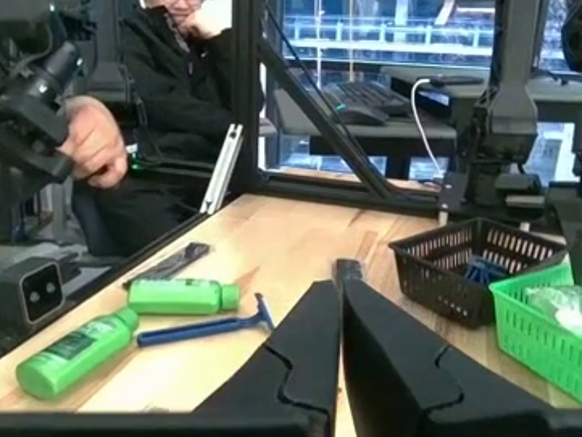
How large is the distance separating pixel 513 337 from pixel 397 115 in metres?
0.847

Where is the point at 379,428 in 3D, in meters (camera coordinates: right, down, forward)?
(0.013, 0.030, 0.076)

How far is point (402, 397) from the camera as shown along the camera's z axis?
0.214 ft

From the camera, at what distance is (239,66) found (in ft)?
2.537

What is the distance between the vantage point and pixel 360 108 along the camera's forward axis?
1.149m

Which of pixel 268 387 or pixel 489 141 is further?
pixel 489 141

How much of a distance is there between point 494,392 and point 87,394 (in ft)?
1.195

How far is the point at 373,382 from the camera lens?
79mm

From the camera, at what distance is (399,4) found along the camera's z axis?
353.3 centimetres

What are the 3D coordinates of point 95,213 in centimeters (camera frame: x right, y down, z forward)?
(-56.5, -1.5, 153.0)

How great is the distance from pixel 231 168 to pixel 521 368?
0.499 meters

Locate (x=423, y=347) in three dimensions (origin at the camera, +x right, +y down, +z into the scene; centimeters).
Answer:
(1.9, 1.8, 7.4)

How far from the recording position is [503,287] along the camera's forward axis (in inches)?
16.84

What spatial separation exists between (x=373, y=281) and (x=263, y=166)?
1.180 ft

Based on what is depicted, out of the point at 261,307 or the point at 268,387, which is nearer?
the point at 268,387

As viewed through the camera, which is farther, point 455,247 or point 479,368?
point 455,247

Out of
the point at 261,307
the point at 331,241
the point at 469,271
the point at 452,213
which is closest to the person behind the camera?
the point at 261,307

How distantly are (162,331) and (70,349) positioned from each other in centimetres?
8.0

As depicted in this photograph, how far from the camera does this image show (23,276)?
41.9 cm

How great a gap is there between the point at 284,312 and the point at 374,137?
0.692 meters

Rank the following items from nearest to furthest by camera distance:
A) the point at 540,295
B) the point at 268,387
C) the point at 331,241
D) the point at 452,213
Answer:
the point at 268,387, the point at 540,295, the point at 331,241, the point at 452,213

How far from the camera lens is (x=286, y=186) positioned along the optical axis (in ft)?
2.720

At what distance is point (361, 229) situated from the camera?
69.5cm
